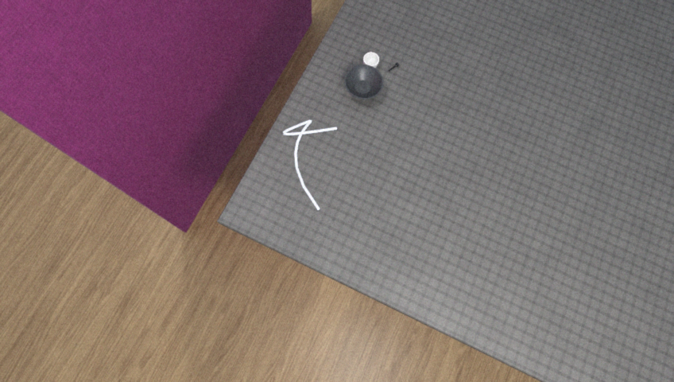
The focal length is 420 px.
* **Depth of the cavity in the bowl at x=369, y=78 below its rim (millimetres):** 21
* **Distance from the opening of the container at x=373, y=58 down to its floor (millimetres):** 15
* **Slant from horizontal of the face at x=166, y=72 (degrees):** 90
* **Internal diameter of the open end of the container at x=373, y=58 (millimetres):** 30
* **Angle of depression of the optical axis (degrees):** 73
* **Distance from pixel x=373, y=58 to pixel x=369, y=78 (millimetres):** 55
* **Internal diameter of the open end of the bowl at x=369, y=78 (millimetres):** 77
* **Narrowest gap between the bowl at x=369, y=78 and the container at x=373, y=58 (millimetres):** 8
